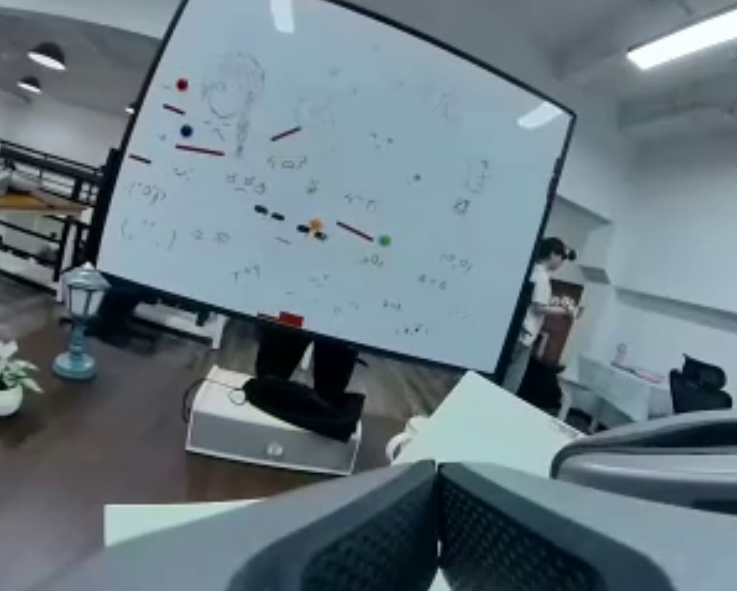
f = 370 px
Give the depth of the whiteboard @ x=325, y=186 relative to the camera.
94.9 cm.
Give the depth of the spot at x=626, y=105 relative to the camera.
299.4 cm.
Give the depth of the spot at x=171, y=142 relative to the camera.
88.0 cm.
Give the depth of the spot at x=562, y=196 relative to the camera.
320.1 cm.
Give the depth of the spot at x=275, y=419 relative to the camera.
53.5 cm.
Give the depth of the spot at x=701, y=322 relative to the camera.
235.7 cm.
